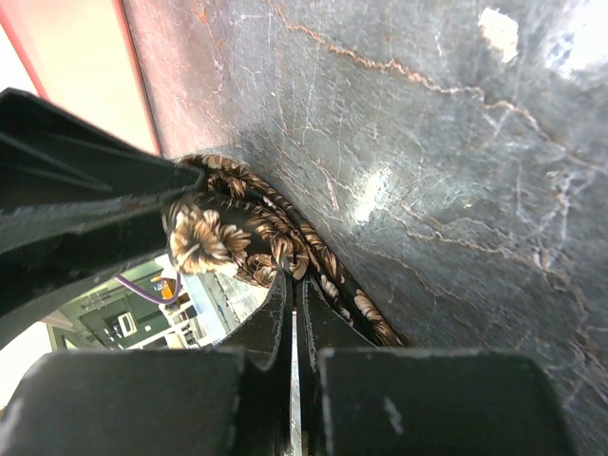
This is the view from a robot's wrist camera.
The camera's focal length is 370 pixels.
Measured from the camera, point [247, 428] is 3.9 cm away.
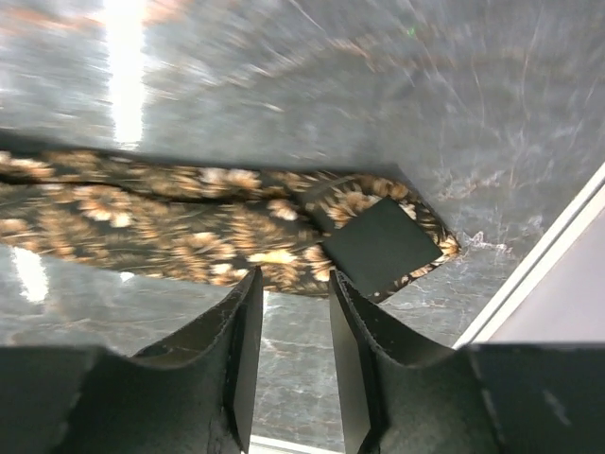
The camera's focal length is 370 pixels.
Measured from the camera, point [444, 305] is 20.3 cm away.
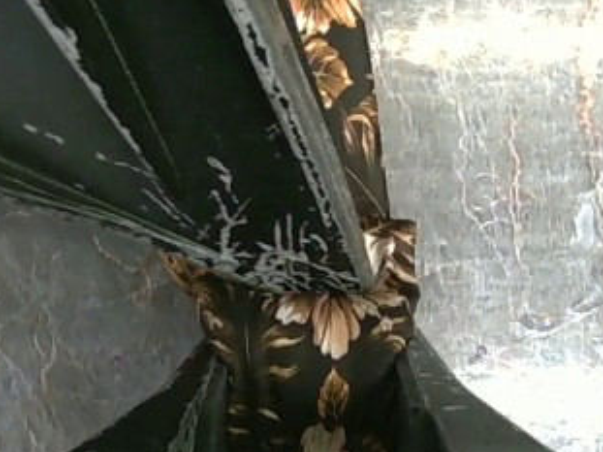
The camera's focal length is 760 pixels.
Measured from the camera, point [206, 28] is 9.5 cm away.
